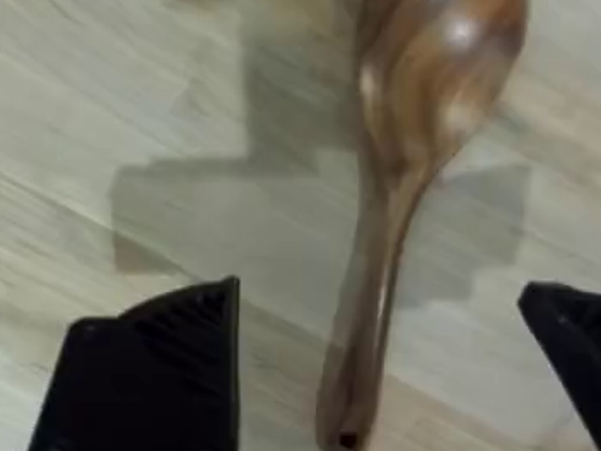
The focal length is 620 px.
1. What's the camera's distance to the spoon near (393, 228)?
About 274 mm.
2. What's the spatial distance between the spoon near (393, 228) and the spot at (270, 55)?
About 90 mm.
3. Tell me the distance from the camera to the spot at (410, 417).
About 321 mm.
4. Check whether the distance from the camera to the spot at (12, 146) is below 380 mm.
Yep.
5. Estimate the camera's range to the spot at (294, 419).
About 312 mm.
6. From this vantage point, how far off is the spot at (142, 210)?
About 271 mm.
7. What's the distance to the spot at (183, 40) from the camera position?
About 256 mm.
